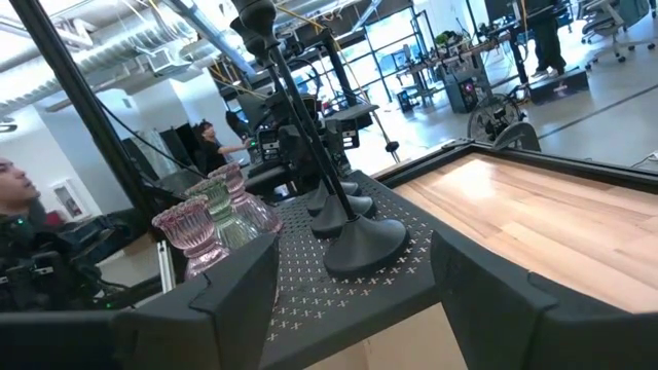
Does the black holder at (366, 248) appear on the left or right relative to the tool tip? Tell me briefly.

Right, I think.

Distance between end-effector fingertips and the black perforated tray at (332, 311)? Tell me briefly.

Around 11.0 cm to the black perforated tray.

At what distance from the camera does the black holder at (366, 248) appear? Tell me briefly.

Roughly 24.5 cm.

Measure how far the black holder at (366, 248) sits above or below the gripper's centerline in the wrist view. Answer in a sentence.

I'd say 7.3 cm down.

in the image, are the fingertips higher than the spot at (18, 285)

Yes.

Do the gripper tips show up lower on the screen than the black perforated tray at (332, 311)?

No.

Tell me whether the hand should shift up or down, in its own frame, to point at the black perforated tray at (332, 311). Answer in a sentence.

Move the gripper down.

